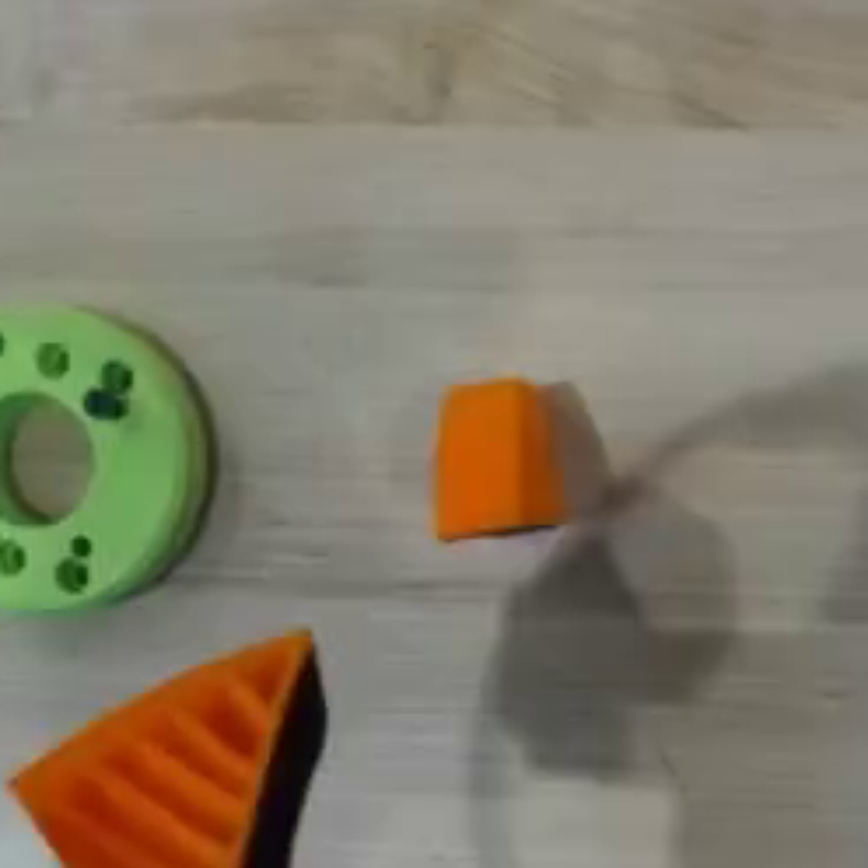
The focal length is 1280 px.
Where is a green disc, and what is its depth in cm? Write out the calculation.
Pixel: (19, 358)
Edges: (49, 306), (49, 610)
Apparent size = 610 - 306 = 304 px
True size ~ 8.6 cm
Depth = focal length * true size / apparent size = 1280 * 8.6 / 304 = 36.2 cm
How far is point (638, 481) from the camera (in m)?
0.37
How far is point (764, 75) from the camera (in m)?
0.36
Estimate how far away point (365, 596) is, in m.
0.38
